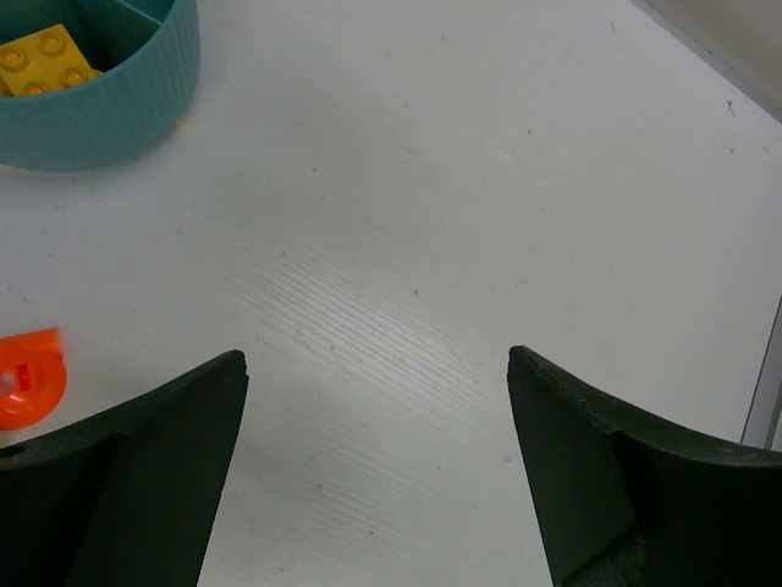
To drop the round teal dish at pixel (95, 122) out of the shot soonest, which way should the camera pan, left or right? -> right
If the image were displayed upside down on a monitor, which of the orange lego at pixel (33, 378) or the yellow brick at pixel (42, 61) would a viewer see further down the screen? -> the yellow brick
